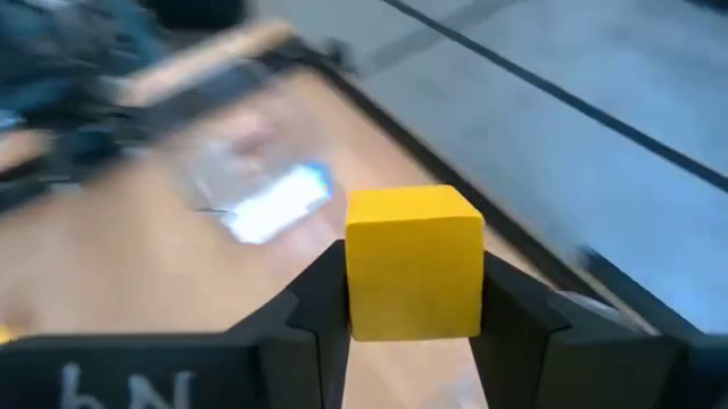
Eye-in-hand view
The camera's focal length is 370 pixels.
the yellow block at pixel (x=413, y=225) grip opening ... 30mm
